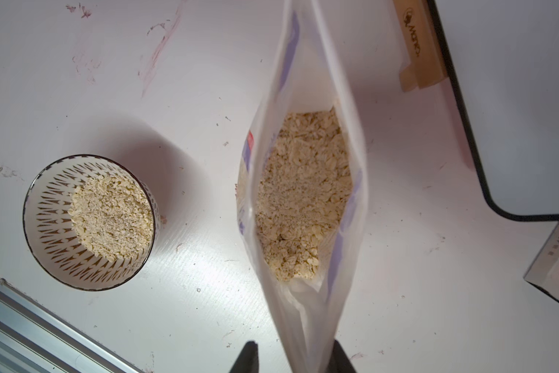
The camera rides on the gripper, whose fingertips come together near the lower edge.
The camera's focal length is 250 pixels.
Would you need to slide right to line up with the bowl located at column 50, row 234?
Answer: No.
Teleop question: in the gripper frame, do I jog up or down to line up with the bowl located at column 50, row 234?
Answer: Down.
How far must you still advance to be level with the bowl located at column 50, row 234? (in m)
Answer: 0.136m.
